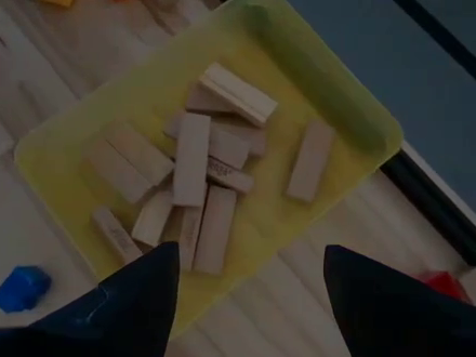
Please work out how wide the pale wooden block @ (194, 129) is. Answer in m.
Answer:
roughly 0.026 m
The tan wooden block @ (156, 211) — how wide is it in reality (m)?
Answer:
roughly 0.023 m
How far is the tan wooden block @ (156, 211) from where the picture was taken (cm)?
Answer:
roughly 30.5 cm
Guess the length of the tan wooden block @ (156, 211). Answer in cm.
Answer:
roughly 4.9 cm
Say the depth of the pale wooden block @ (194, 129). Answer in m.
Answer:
roughly 0.295 m
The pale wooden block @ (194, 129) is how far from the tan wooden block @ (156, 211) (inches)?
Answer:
roughly 3.1 in
